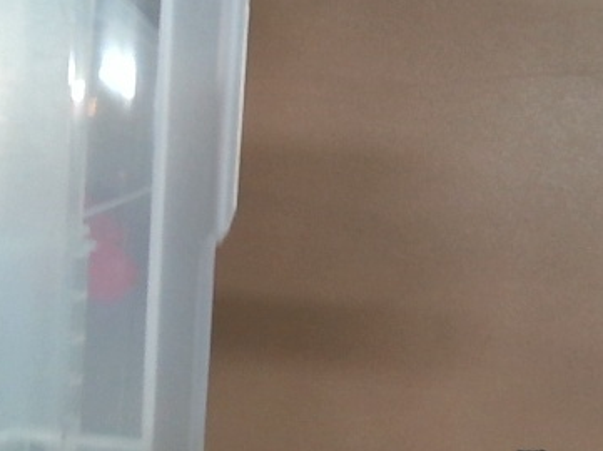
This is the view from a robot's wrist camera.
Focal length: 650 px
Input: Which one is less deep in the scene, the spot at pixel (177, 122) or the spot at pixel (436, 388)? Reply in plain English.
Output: The spot at pixel (177, 122).
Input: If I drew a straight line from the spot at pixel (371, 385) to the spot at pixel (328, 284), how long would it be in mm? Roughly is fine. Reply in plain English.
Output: My estimate is 55 millimeters.
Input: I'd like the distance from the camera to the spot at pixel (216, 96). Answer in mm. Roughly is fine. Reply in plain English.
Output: It's roughly 162 millimeters from the lens.
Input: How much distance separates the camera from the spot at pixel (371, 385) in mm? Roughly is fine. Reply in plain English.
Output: 322 millimeters from the camera.
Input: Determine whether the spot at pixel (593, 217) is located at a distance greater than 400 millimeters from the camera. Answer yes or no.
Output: no
